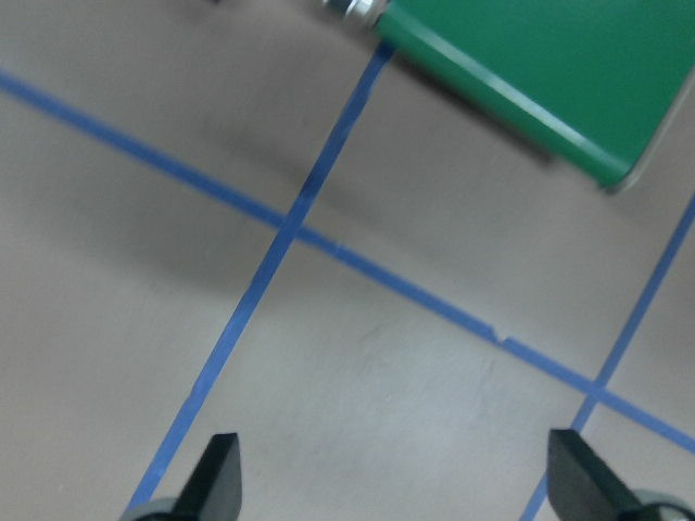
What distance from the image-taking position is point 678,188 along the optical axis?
1.147 feet

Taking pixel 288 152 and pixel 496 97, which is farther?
pixel 288 152

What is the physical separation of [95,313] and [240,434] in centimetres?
11.3

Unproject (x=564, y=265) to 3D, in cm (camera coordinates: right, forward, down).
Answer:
(14.4, 33.9, 0.2)

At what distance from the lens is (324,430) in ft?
1.049

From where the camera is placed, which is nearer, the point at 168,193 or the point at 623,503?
the point at 623,503

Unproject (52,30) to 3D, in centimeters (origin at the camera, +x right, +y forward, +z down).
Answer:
(-16.3, 27.4, -12.7)

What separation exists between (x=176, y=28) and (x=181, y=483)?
0.881 ft

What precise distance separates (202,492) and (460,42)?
219mm

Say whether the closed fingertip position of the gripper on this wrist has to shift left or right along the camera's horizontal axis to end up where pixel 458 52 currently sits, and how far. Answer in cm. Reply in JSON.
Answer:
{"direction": "right", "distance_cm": 3.9}

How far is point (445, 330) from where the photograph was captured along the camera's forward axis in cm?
32.9

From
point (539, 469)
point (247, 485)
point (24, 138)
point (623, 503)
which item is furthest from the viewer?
point (539, 469)

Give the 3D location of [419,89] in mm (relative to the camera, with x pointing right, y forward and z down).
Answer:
(43, 311, -107)

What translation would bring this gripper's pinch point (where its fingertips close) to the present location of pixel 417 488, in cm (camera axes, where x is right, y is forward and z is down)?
(3.2, 17.4, 9.3)

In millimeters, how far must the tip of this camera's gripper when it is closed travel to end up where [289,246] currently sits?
168

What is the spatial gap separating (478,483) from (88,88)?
1.132 feet

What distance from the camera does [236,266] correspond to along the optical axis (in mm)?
302

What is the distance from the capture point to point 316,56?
0.299 m

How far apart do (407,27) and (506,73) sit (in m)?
0.053

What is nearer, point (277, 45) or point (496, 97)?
point (496, 97)

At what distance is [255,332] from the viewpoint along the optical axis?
307 mm

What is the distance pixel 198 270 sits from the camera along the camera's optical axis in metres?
0.298

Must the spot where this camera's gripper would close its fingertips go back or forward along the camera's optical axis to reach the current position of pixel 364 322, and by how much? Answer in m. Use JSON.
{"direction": "forward", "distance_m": 0.158}

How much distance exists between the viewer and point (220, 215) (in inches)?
11.72

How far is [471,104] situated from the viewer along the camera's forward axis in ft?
1.041

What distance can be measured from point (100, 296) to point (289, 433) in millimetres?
140

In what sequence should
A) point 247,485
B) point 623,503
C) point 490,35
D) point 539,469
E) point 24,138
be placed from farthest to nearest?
point 539,469
point 247,485
point 24,138
point 490,35
point 623,503
